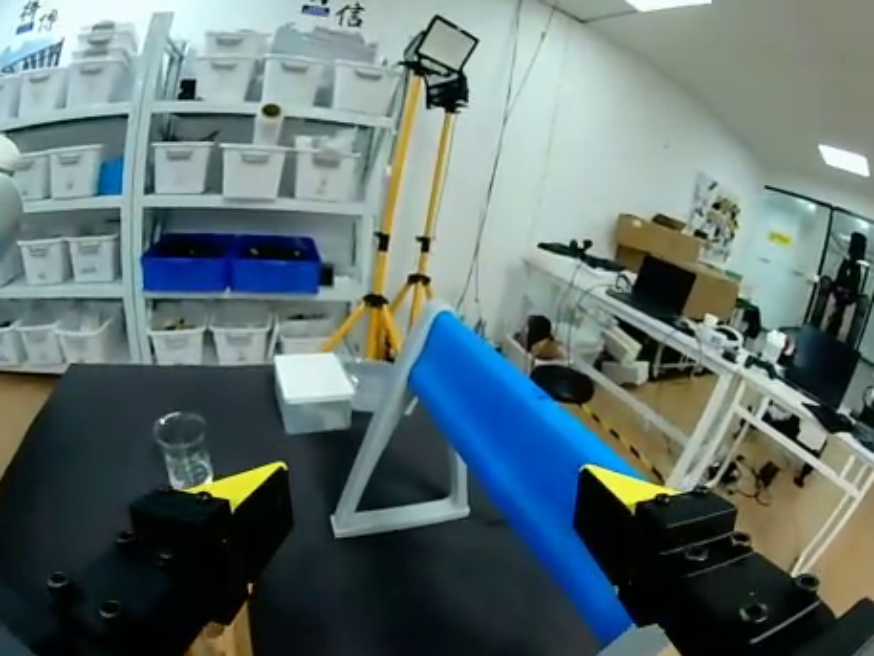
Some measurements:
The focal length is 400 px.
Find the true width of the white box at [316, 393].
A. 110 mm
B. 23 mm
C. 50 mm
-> A. 110 mm
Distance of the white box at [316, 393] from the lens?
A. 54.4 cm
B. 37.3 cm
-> A. 54.4 cm
